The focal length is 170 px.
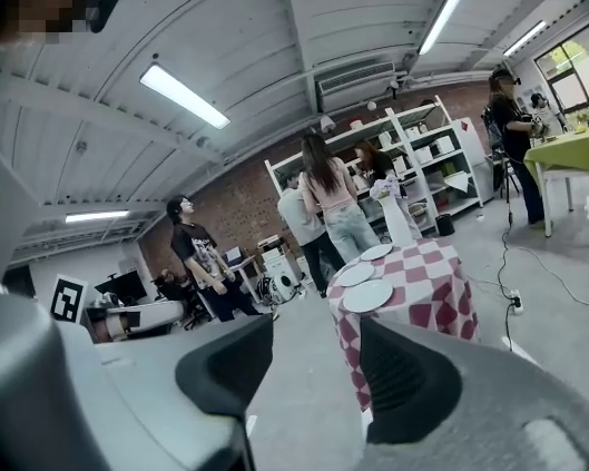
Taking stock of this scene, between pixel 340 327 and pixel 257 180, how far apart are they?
2987 mm

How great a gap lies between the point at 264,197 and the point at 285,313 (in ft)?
6.604

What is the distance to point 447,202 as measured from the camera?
2.219 meters

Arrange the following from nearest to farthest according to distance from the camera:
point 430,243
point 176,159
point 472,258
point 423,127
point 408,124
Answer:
point 430,243 → point 472,258 → point 423,127 → point 408,124 → point 176,159

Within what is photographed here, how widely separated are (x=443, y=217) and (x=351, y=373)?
2237 millimetres

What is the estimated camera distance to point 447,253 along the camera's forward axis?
16.14 inches

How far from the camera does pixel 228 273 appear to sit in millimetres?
1573

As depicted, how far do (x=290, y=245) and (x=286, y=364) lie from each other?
2.095m

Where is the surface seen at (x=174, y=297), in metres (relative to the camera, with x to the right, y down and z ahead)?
(-2.187, 1.103, 2.671)

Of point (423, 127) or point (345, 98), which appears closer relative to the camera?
point (423, 127)

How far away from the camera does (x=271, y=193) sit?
9.901ft

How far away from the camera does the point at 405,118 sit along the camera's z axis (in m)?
1.985

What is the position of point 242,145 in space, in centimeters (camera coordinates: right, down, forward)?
(-103.5, -172.5, 301.6)

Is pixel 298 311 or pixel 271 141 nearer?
pixel 298 311

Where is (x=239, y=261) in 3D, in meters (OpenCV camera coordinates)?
(-0.983, 0.456, 2.989)

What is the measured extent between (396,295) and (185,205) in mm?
1694

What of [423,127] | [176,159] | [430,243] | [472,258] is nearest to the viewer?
[430,243]

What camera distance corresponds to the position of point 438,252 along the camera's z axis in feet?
1.460

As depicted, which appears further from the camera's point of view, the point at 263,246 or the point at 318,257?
the point at 263,246

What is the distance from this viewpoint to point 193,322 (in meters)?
2.921

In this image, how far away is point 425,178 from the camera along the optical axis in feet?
6.187

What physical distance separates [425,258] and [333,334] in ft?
3.517

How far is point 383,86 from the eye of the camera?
207.8 cm
